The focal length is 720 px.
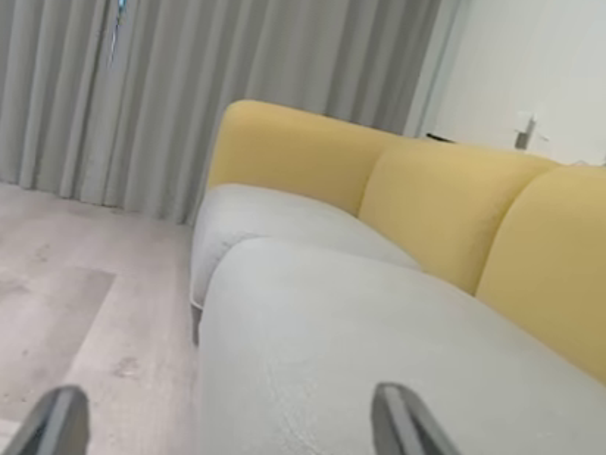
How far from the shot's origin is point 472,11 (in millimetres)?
3280

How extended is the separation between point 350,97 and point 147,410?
2672mm

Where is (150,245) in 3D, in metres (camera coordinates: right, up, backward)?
(-0.630, -0.071, -2.958)

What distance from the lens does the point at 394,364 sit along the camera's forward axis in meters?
0.821

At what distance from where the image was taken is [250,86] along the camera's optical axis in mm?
3684

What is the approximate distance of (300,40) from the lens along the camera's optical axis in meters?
3.707

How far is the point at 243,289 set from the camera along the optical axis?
3.928ft

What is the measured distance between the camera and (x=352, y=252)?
5.650ft

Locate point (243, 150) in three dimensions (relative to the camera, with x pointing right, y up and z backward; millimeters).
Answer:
(-239, 293, -2894)

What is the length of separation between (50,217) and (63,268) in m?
0.847

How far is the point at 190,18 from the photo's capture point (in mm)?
3609

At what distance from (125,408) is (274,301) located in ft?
1.504

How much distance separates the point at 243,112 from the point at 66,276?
3.492 ft

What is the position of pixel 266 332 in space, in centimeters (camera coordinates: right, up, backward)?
(-4.7, -13.4, -92.4)

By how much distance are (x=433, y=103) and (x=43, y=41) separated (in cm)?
185.2

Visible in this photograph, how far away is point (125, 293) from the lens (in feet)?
7.035

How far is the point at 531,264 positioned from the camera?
1526 millimetres

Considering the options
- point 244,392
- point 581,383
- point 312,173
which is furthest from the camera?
point 312,173

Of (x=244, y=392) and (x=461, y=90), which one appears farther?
(x=461, y=90)

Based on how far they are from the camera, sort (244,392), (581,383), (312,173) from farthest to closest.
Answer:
(312,173)
(581,383)
(244,392)

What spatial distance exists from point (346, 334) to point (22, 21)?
3.129 metres

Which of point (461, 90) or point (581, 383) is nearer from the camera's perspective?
point (581, 383)
